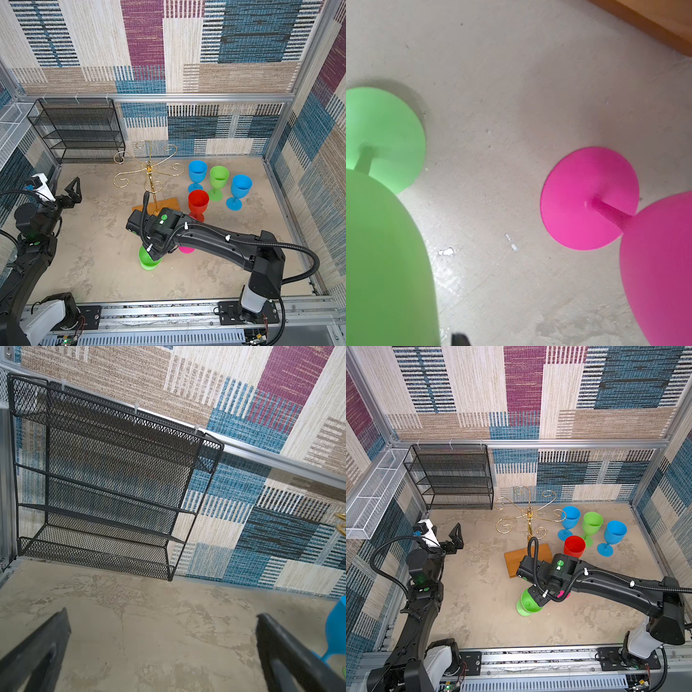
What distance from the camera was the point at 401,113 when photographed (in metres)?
0.198

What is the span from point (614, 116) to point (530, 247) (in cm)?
10.8

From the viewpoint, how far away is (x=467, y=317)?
25.5 cm

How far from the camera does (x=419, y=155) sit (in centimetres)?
20.7

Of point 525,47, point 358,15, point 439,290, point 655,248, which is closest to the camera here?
point 655,248

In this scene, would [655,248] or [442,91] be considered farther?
[442,91]

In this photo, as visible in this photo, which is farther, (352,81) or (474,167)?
(474,167)

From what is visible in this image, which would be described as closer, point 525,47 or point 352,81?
point 352,81

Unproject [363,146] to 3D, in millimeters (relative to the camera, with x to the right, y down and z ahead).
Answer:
(-103, -17, 195)

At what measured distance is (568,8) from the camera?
22.5 cm

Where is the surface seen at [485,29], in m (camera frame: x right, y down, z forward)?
(-0.023, -0.088, 0.212)

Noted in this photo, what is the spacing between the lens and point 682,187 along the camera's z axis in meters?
0.282

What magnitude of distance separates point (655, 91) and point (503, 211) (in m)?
0.132

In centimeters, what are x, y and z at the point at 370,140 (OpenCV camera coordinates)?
(-9.8, -2.0, 19.6)

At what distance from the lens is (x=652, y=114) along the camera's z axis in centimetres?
26.1

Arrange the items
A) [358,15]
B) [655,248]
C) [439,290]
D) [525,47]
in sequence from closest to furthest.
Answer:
[655,248] → [358,15] → [525,47] → [439,290]

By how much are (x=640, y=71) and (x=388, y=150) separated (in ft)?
0.594

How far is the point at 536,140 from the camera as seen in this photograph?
9.42 inches

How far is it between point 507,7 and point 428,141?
0.097 m

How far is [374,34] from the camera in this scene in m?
0.191

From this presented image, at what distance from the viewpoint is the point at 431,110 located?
0.696 ft

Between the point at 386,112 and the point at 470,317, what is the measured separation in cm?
16.3

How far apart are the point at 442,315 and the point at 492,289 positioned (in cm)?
4.4
